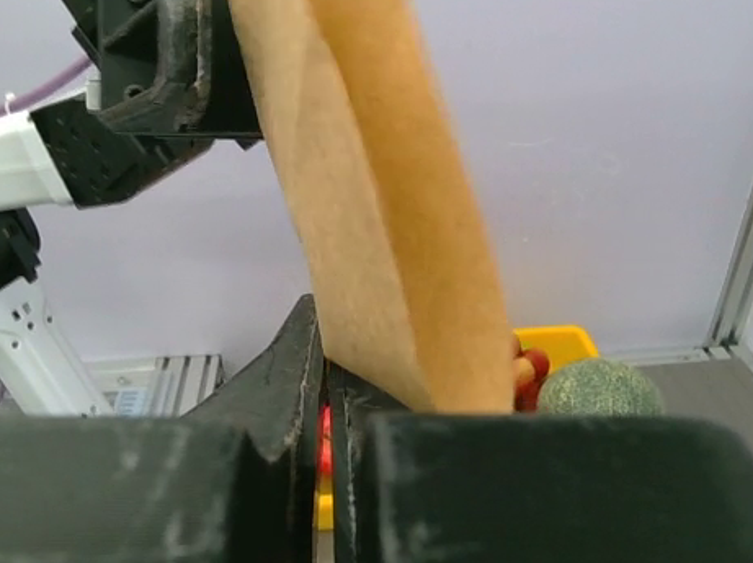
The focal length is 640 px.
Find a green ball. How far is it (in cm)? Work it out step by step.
Pixel: (592, 387)
Endpoints: (543, 386), (655, 386)
Span in pixels = 655 - 543 = 112 px
Physical span ≈ 10.4 cm
Distance from the camera = focal length · physical span / span in pixels = 640 · 10.4 / 112 = 59.4 cm
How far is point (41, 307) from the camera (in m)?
0.52
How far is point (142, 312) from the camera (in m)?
0.87
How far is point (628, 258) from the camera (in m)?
0.85
